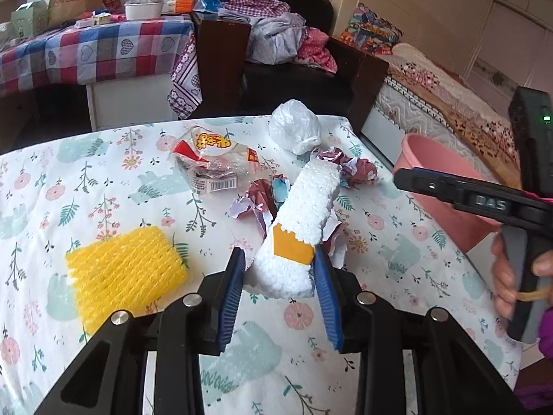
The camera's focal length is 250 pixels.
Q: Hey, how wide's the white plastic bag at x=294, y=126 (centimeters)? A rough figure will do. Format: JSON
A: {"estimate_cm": 6}
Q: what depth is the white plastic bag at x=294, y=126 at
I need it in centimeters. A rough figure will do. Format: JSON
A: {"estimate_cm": 27}
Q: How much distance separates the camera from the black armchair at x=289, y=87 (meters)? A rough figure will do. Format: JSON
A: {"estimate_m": 0.93}
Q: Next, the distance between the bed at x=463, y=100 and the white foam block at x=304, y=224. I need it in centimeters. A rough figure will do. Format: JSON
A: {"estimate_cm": 138}
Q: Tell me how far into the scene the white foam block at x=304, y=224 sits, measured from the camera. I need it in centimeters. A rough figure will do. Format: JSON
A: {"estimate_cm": 13}
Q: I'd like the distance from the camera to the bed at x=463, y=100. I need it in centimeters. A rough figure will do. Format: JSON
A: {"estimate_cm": 98}
